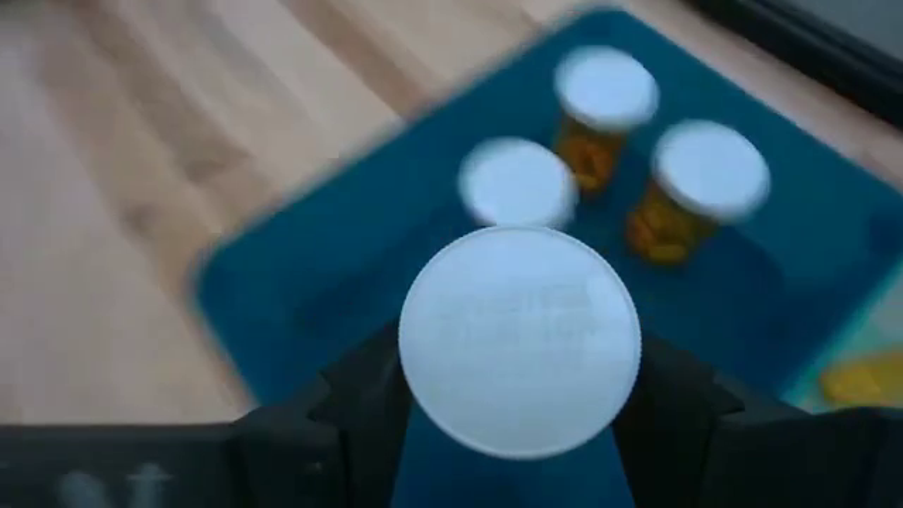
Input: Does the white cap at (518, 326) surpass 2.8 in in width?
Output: no
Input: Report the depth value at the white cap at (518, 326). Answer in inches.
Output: 3.4
